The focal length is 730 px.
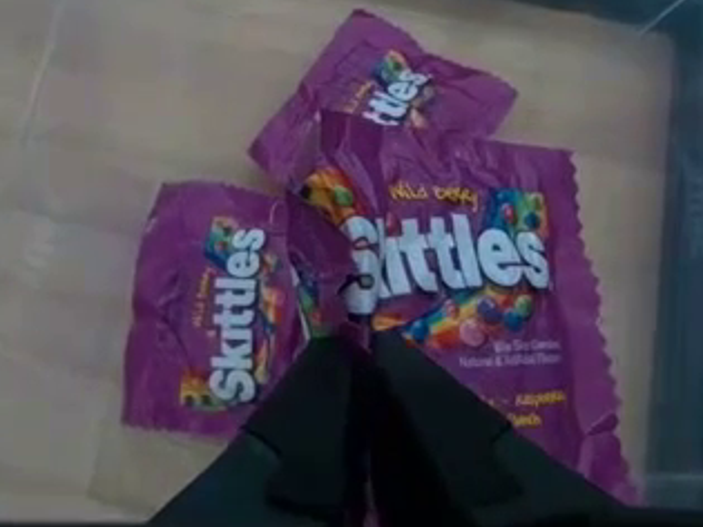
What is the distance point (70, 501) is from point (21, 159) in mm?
122

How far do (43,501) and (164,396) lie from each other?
0.051 metres

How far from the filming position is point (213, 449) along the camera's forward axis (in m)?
0.239

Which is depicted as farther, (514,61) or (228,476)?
(514,61)

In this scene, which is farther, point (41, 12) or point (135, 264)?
point (41, 12)

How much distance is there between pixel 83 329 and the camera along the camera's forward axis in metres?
0.243

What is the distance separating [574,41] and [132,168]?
0.181 m

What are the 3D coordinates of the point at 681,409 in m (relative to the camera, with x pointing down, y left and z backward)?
(0.050, -0.111, -0.263)

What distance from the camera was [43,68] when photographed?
26.6cm

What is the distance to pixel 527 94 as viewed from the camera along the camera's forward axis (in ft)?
0.948

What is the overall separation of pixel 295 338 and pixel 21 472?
0.100m

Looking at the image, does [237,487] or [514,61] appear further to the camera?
[514,61]

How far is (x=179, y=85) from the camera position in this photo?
27.1 centimetres

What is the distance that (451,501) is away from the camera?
0.209ft

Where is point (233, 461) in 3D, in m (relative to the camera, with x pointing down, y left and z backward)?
(0.018, 0.011, -0.067)

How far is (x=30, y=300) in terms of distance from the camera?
9.58 inches

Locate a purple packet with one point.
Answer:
(469, 280)

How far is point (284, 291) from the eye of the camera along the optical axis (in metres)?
0.242
